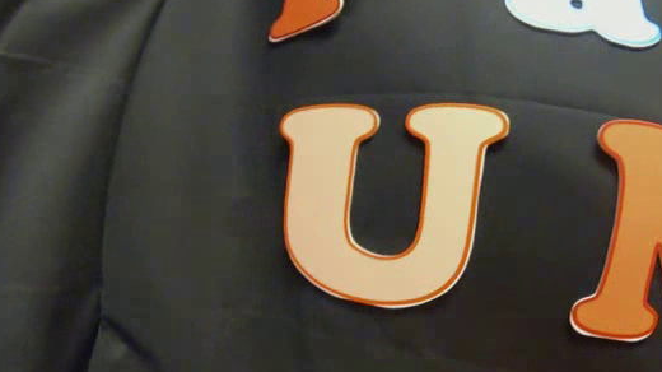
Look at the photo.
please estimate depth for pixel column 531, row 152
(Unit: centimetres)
~48.1 cm
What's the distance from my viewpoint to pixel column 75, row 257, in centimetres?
~57.7 cm
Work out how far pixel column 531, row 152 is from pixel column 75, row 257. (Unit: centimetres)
~70.4 cm
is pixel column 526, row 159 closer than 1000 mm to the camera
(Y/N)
Y
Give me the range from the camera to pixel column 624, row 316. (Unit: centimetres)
~38.1 cm
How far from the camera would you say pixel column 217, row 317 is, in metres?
~0.616 m
